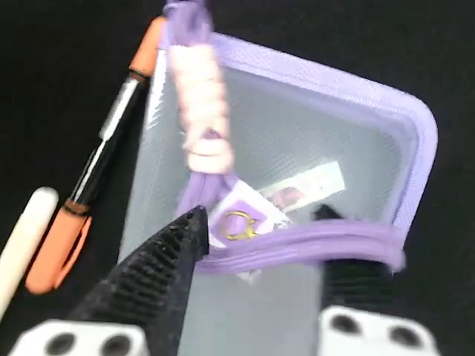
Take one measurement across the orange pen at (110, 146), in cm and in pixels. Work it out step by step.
Real size ≈ 12.2 cm
Edge pixels: (39, 293), (157, 51)
Size in pixels = √((157 - 39)² + (293 - 51)²) = 269 px
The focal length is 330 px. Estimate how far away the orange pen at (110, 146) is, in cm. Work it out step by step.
Distance = focal length · real size / size in pixels = 330 · 12.2 / 269 = 15.0 cm
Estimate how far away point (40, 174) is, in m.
0.153
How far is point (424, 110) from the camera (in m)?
0.170
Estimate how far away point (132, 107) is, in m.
0.150
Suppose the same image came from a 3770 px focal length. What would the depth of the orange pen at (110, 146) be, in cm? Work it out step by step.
Distance = focal length · real size / size in pixels = 3770 · 12.2 / 269 = 171.0 cm
